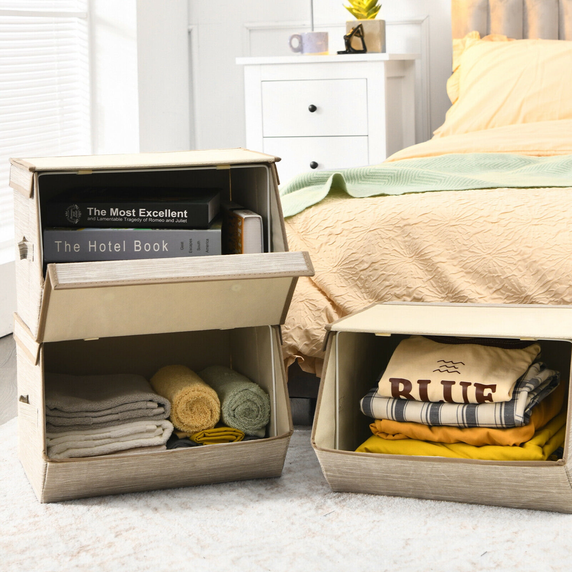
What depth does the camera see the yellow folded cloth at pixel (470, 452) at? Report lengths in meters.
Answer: About 1.747m
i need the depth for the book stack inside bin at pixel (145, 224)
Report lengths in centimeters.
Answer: About 181.3cm
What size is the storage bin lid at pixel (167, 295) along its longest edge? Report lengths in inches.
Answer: About 16.7in
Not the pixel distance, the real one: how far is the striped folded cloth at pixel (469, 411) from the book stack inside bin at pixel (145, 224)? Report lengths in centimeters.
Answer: About 60.6cm
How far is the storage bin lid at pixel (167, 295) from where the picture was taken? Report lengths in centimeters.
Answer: About 172.9cm
